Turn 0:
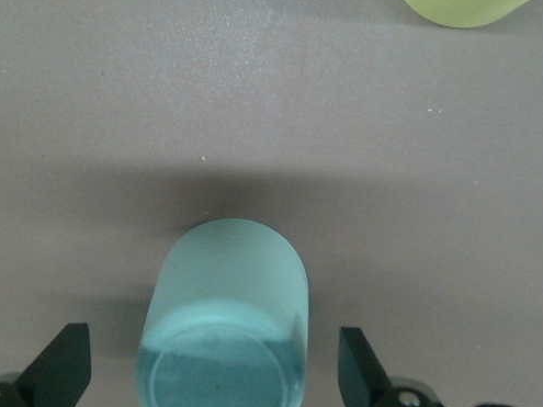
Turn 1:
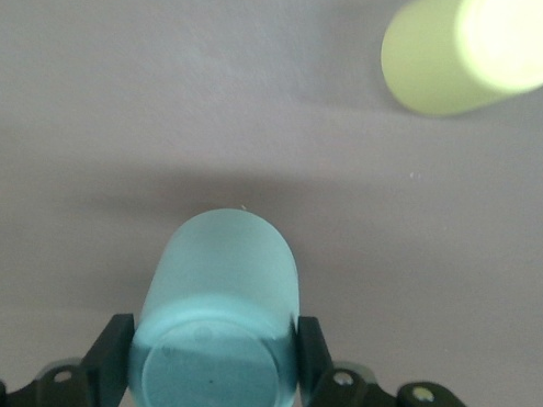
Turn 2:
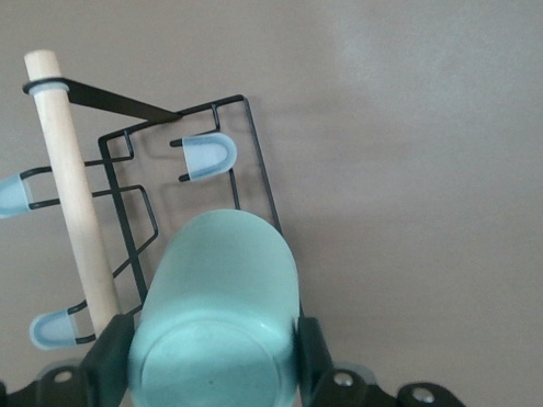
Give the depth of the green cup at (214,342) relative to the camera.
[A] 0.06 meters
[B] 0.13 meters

B

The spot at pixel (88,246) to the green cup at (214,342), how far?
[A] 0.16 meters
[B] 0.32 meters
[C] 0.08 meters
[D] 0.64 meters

C

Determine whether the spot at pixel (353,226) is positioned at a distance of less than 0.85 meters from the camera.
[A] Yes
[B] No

A

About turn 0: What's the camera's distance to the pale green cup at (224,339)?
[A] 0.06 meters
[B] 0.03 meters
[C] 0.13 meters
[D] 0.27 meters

C

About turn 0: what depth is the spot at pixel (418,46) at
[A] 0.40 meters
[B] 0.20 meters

B

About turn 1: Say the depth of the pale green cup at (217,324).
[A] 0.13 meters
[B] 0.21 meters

A

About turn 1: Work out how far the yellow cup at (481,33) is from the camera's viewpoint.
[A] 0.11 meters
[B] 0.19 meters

B

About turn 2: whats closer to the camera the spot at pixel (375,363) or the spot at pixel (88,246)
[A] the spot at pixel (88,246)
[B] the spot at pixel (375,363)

A

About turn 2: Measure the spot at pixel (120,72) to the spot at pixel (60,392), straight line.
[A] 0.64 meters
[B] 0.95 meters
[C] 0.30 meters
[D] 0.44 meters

C

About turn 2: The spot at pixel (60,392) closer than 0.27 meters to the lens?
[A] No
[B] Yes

B

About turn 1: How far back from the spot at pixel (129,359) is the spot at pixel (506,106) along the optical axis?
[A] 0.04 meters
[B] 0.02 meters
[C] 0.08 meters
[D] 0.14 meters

D

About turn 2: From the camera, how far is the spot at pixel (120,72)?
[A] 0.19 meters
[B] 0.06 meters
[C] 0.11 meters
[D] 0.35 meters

D

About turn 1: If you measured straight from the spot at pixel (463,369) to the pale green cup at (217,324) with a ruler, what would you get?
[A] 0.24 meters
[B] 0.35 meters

A

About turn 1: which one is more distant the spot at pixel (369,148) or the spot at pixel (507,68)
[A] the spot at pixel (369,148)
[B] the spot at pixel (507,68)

A

